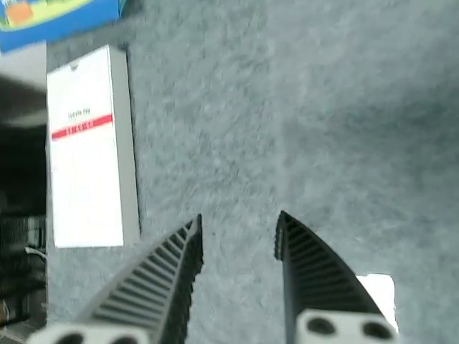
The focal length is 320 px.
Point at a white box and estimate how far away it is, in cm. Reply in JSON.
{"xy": [90, 150], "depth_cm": 29.8}
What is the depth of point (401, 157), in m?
0.194
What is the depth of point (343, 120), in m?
0.211
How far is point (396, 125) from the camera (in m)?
0.196
